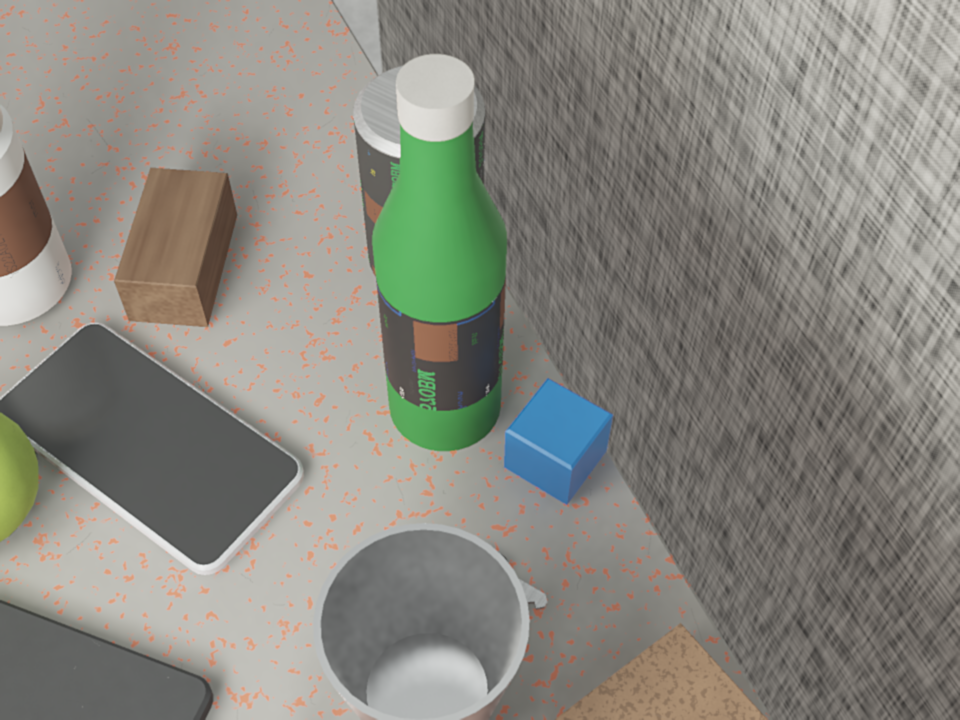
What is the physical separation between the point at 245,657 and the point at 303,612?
34mm

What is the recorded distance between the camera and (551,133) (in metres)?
1.296

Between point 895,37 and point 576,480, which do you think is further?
point 895,37

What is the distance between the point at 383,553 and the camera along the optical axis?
1.792 ft

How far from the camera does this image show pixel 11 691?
0.576 meters

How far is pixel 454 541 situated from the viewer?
543 mm

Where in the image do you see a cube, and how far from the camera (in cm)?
(557, 440), 62.1 cm

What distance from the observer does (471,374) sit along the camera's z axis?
23.93 inches

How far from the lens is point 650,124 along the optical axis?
1.077 m

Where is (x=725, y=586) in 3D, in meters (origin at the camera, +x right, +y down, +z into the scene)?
(0.252, 0.232, 1.301)

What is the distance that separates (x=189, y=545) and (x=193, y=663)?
0.058 m

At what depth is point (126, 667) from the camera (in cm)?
58.2

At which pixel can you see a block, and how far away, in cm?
(177, 247), 68.9 cm

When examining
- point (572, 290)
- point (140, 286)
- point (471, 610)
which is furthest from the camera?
point (572, 290)

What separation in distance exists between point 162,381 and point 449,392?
166mm

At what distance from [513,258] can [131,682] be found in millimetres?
1041

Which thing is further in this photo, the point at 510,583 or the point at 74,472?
the point at 74,472

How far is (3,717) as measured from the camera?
56.9 cm

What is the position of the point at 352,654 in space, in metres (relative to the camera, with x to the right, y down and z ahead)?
(-0.057, 0.131, 0.563)
